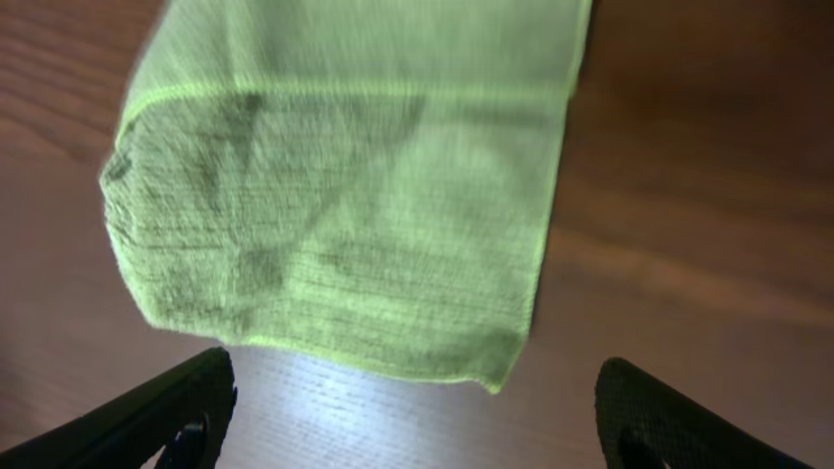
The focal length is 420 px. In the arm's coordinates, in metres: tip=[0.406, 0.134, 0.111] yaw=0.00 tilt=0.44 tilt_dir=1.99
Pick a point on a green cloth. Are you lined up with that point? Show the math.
Green cloth: pixel (329, 175)
Going straight down, the gripper lands at: (458, 295)
Error right in the image ≈ -0.064 m
Error up in the image ≈ 0.059 m
Image right, in the arm's axes = (cos(yaw), sin(yaw)) = (cos(0.00), sin(0.00)) = (1.000, 0.000)
Image up, in the arm's axes = (-sin(yaw), cos(yaw)) = (0.000, 1.000)
Move = error right × image right + error up × image up = -0.064 × (1.000, 0.000) + 0.059 × (0.000, 1.000) = (-0.064, 0.059) m
Target = tip + move = (0.406, 0.134) + (-0.064, 0.059) = (0.342, 0.193) m
Length of the move = √((-0.064)² + 0.059²) = 0.087 m
Lined up (within 0.02 m)? 0.087 ≥ 0.02, so no
